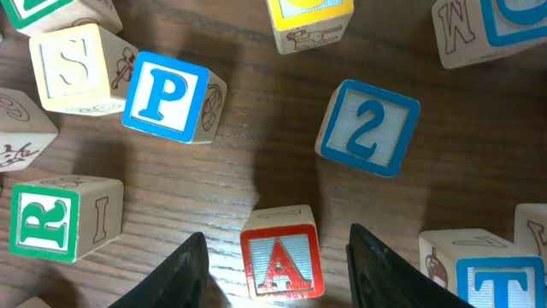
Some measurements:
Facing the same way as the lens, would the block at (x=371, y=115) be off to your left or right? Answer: right
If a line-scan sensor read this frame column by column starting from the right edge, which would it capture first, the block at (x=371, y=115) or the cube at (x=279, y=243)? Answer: the block
